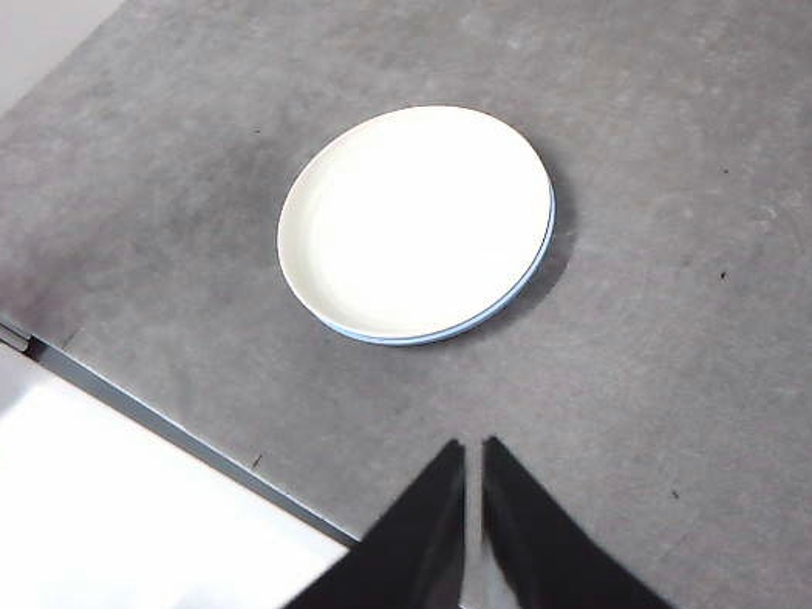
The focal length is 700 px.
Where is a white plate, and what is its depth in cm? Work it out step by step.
Position in the image: (415, 221)
Endpoints: (301, 302), (533, 148)
Size in the image = sqrt((533 - 301)^2 + (302 - 148)^2) = 278 px
Real size: about 19.9 cm
Depth = focal length * real size / size in the image = 700 * 19.9 / 278 = 50.1 cm
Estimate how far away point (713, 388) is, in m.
0.415
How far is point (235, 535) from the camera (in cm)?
44.1
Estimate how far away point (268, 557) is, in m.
0.428
